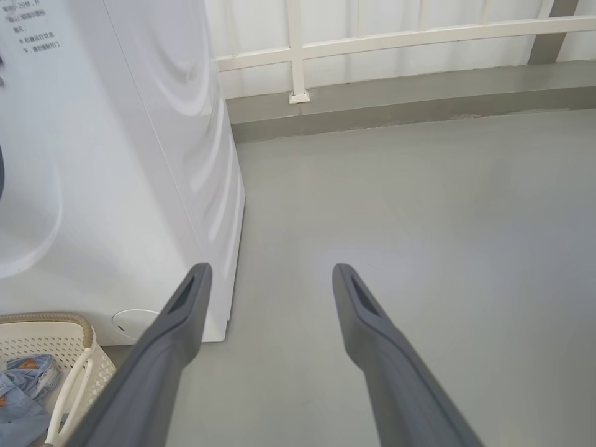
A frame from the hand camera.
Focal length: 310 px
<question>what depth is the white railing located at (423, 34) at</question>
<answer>Its depth is about 94.5 cm.</answer>
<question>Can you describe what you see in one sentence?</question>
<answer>My two dark grey gripper fingers are over a smooth grey floor, with a white washing machine and a basket of clothes on the left and a white railing at the back.</answer>
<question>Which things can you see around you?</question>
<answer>A washing machine, a laundry basket, blue fabric, a railing and a grey floor</answer>
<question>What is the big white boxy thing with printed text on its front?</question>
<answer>A washing machine</answer>
